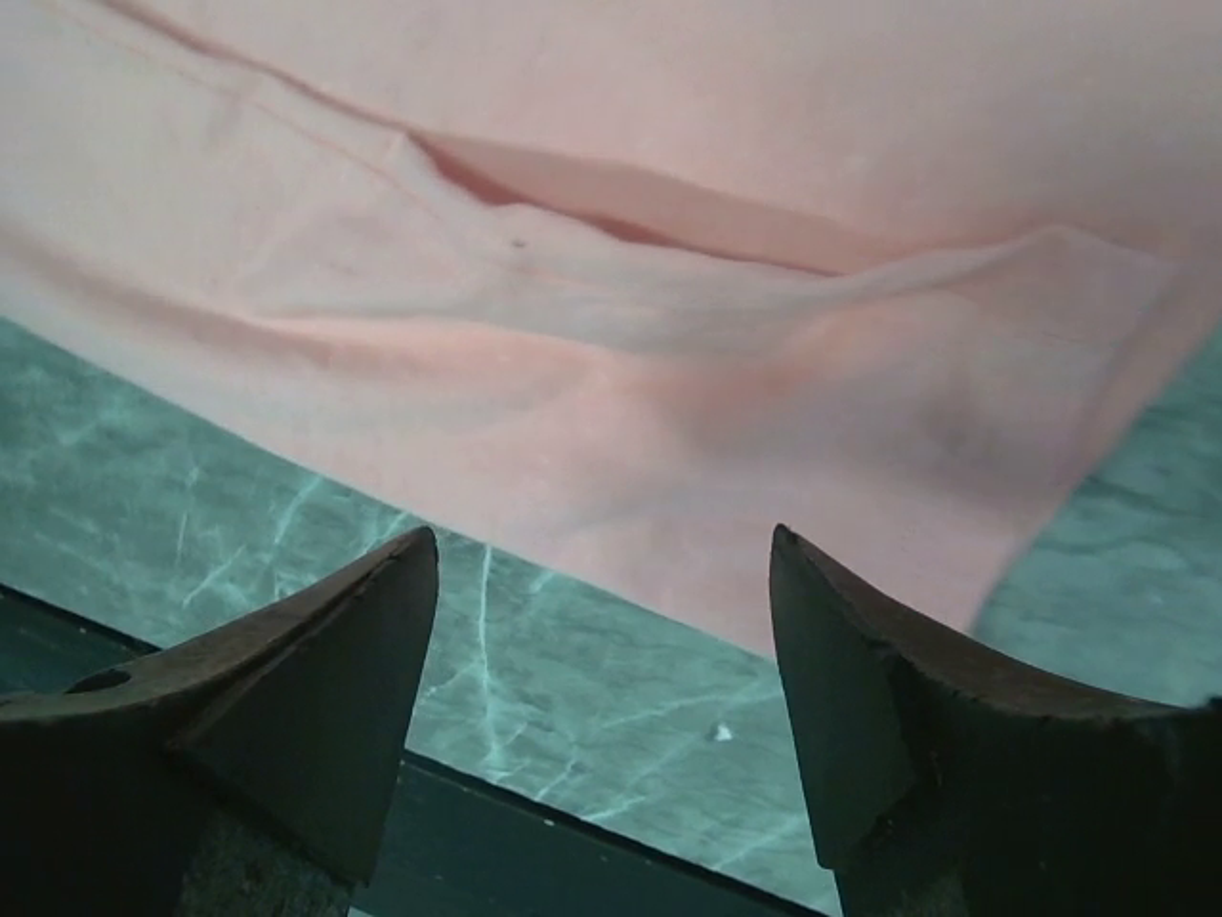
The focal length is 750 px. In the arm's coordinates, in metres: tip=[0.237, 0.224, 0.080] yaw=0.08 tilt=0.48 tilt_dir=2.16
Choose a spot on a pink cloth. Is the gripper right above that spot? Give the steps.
Pink cloth: at (621, 287)
Going straight down, the gripper lands at: (671, 414)
Offset right in the picture: about -0.013 m
Offset up in the picture: about 0.035 m
Picture right, in the arm's axes = (cos(yaw), sin(yaw)) = (cos(0.08), sin(0.08)) = (0.997, 0.080)
Picture up, in the arm's axes = (-sin(yaw), cos(yaw)) = (-0.080, 0.997)
Move = offset right * picture right + offset up * picture up = -0.013 * (0.997, 0.080) + 0.035 * (-0.080, 0.997) = (-0.016, 0.034) m
Target = tip + move = (0.237, 0.224) + (-0.016, 0.034) = (0.221, 0.258) m
Length of the move = sqrt((-0.016)^2 + 0.034^2) = 0.038 m
Lined up (within 0.02 m)? 0.038 >= 0.02, so no
